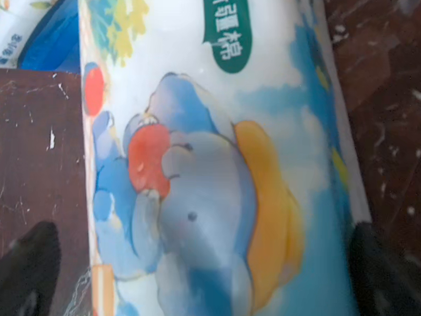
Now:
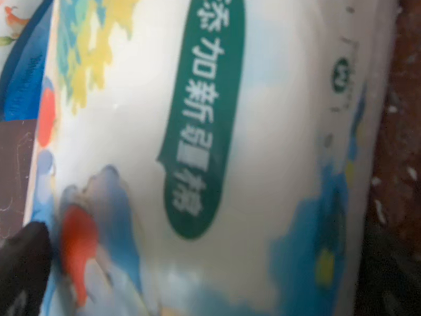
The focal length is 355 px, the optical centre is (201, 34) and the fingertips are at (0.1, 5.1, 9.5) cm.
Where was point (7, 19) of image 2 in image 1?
out of view
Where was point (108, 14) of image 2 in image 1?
out of view
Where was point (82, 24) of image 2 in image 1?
[116, 3]
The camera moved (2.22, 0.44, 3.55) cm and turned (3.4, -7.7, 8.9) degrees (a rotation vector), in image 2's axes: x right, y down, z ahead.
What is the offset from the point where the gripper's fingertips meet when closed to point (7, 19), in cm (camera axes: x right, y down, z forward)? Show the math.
Same point in image 1: out of view, so can't triangulate
Estimated depth ≈ 11.6 cm
Right of the camera = (x - centre x) · depth / focal length = (7 - 201) · 11.6 / 355 = -6.3 cm
Down from the camera = (y - centre y) · depth / focal length = (19 - 34) · 11.6 / 355 = -0.5 cm
From the fingertips = (right, down, depth) - fingertips = (-6.3, -0.5, 11.6) - (0.1, 5.1, 9.5) = (-6.4, -5.6, 2.1) cm
Between the fingers? no
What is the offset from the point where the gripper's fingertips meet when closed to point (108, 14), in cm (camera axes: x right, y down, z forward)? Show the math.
Same point in image 1: out of view, so can't triangulate
Estimated depth ≈ 8.8 cm
Right of the camera = (x - centre x) · depth / focal length = (108 - 201) · 8.8 / 355 = -2.3 cm
Down from the camera = (y - centre y) · depth / focal length = (14 - 34) · 8.8 / 355 = -0.5 cm
From the fingertips = (right, down, depth) - fingertips = (-2.3, -0.5, 8.8) - (0.1, 5.1, 9.5) = (-2.4, -5.6, -0.7) cm
Between the fingers? no
